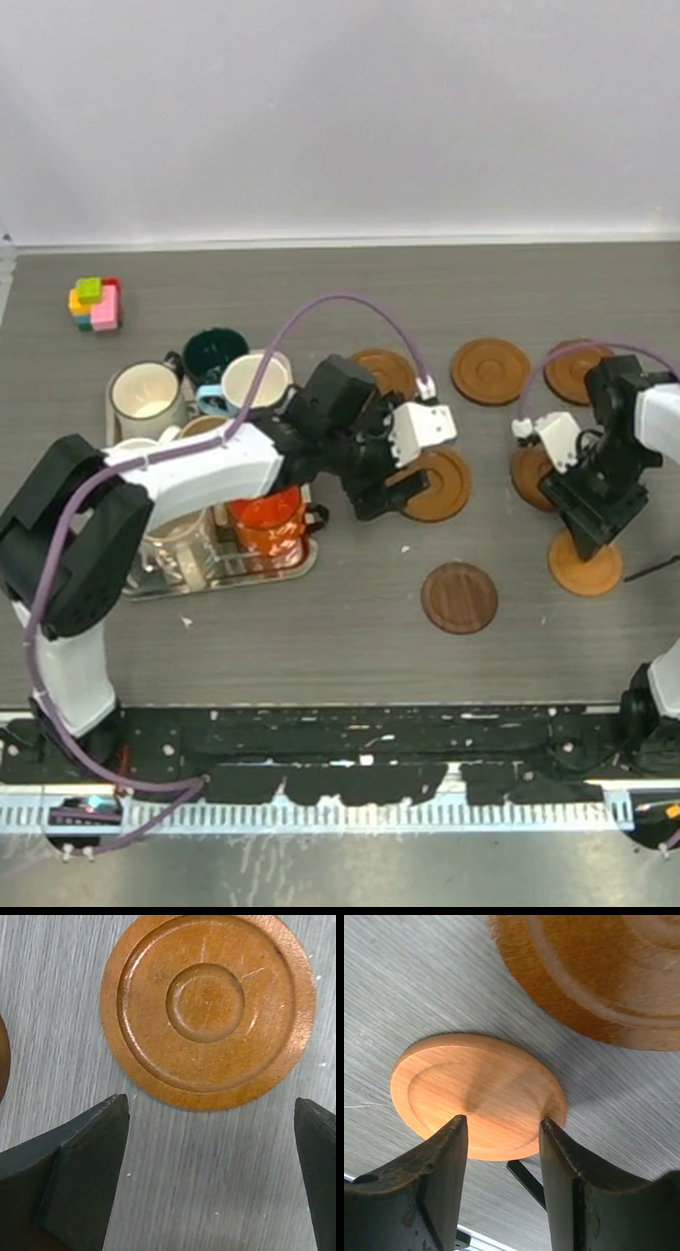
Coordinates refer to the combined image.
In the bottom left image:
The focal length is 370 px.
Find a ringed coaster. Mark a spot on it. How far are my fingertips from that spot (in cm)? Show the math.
Where the fingertips would meet: at (210, 1105), depth ~ 14.9 cm
Ringed coaster: at (208, 1000), depth ~ 19.0 cm
Ahead = object depth - fingertip depth = 19.0 - 14.9 = 4.1 cm
Right of the fingertips ~ -0.2 cm
Down from the fingertips ~ -4.9 cm
Straight-line distance = sqrt(ahead**2 + right**2 + down**2) = sqrt(4.1**2 + (-0.2)**2 + (-4.9)**2) = 6.4 cm
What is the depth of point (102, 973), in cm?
20.1
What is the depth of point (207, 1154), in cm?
20.0
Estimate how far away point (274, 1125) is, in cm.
19.5
